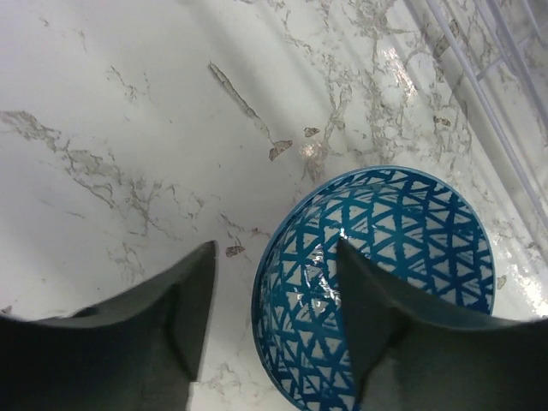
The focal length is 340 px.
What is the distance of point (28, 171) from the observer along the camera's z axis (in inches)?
6.27

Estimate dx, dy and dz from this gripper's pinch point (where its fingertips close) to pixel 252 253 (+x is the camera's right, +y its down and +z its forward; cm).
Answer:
(-1.3, 0.8, 4.1)

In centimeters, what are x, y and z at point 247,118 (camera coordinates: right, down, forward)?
(-1.7, -4.8, 18.2)

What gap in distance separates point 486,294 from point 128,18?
0.22 m

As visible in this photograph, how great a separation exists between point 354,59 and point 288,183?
8.2cm

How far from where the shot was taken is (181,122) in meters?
0.17

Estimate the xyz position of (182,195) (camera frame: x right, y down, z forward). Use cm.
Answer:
(-5.1, -0.6, 17.7)

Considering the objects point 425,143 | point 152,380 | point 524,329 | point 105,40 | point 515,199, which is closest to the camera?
point 524,329

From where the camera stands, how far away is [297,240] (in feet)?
0.59

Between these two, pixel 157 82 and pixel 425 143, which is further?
pixel 425 143

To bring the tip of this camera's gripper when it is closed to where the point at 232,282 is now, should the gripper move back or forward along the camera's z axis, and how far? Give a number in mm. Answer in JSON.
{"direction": "forward", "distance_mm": 39}

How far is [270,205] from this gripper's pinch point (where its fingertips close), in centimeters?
4.4

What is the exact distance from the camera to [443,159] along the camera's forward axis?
0.701 ft

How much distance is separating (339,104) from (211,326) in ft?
0.48

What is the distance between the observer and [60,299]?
168 mm

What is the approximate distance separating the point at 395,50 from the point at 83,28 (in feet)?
0.55

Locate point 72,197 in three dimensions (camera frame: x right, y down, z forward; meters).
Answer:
(-0.102, -0.005, 0.165)

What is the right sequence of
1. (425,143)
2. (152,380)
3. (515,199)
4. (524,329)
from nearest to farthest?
(524,329) < (152,380) < (425,143) < (515,199)

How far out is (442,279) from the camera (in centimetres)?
17.6

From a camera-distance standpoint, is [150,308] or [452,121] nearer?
[150,308]

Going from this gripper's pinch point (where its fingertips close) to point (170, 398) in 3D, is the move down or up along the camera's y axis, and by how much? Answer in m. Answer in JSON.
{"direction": "down", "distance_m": 0.031}

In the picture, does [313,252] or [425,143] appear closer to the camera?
[313,252]

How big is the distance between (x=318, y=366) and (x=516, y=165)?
0.19m

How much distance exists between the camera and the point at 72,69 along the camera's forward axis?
16.0cm

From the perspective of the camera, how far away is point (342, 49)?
0.19 meters

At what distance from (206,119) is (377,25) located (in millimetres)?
114

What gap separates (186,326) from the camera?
9.8 centimetres
